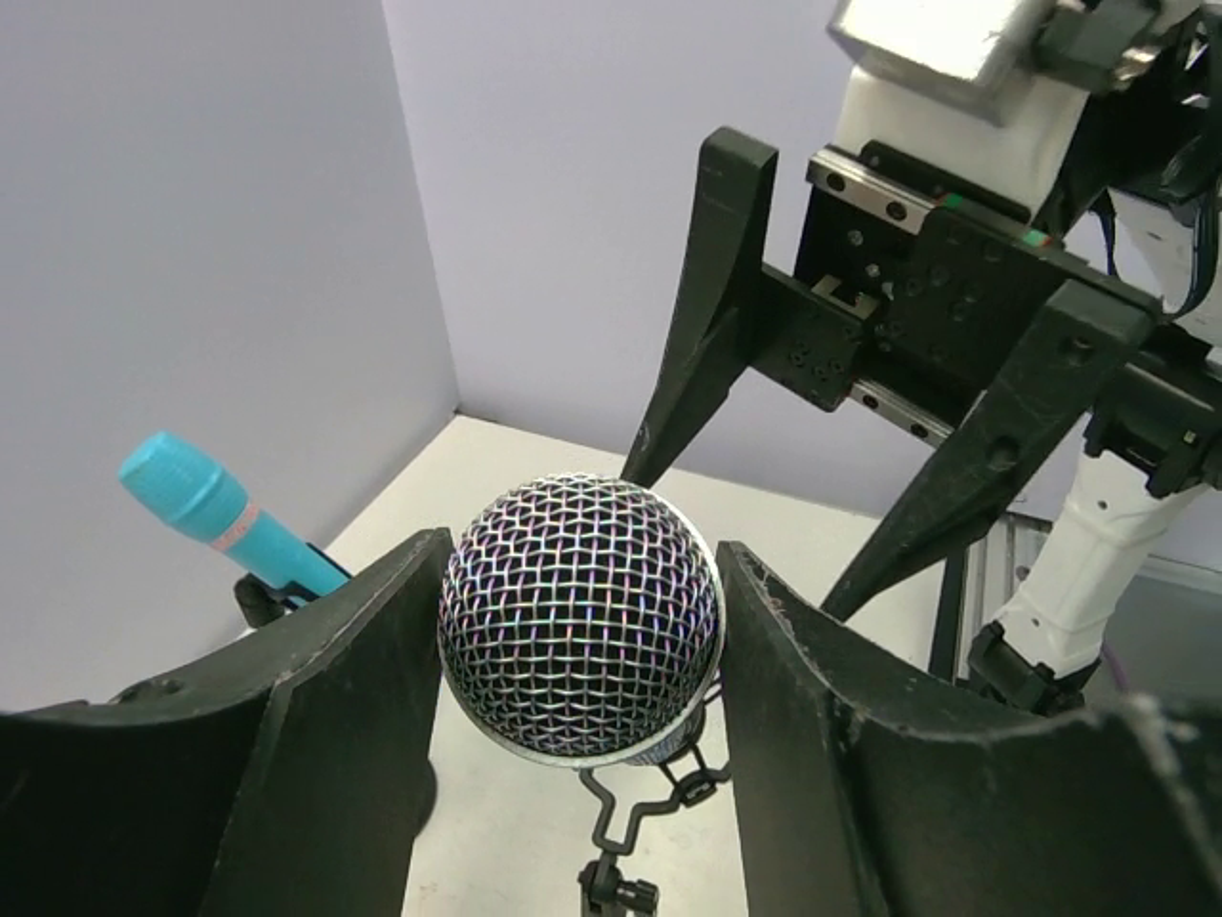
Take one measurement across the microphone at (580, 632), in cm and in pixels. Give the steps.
True size ≈ 4.9 cm
Opposite edges: (560, 764), (604, 477)
Size in pixels = sqrt((604 - 560)^2 + (764 - 477)^2) = 290 px
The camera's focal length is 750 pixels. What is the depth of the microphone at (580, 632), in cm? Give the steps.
Depth = focal length * true size / size in pixels = 750 * 4.9 / 290 = 12.7 cm
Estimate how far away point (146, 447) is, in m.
0.42
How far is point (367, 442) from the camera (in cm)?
98.3
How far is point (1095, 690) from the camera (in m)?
0.73
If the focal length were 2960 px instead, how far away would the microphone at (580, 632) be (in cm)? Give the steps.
Depth = focal length * true size / size in pixels = 2960 * 4.9 / 290 = 50.0 cm
